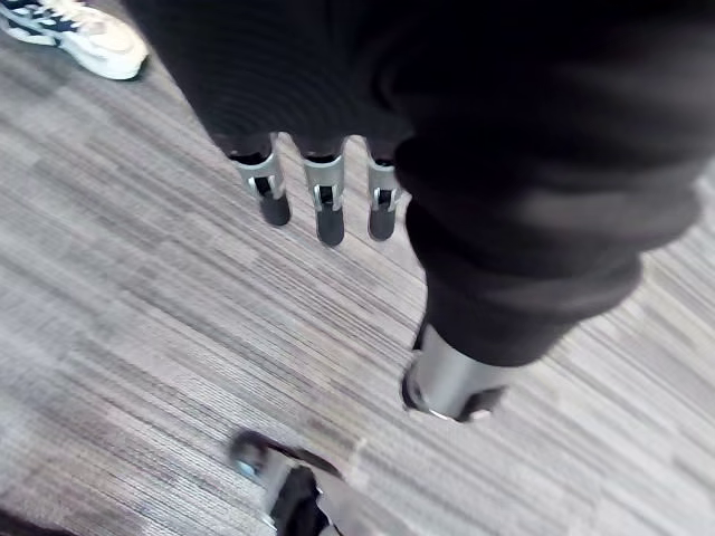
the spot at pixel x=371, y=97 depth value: 7.1 cm
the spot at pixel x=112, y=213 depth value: 58.5 cm
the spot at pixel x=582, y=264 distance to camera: 6.6 cm
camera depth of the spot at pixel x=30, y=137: 57.0 cm
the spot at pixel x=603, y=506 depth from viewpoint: 75.0 cm
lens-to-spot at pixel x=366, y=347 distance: 66.2 cm
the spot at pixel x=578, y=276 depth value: 6.9 cm
